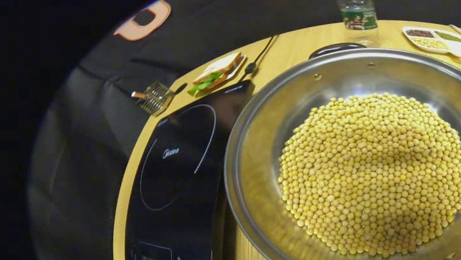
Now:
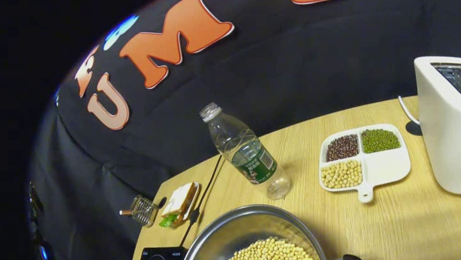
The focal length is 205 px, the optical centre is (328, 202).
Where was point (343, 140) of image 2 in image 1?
[418, 32]
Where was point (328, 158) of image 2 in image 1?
[411, 37]
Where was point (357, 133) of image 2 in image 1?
[428, 32]
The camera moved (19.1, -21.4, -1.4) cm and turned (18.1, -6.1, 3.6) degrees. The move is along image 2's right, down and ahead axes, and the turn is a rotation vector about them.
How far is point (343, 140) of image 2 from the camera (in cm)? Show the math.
Same point in image 1: (418, 32)
Lens distortion: too large to triangulate
Depth ≈ 40.2 cm
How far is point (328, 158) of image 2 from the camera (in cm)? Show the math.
Same point in image 1: (411, 37)
Lens distortion: too large to triangulate
Depth ≈ 38.1 cm
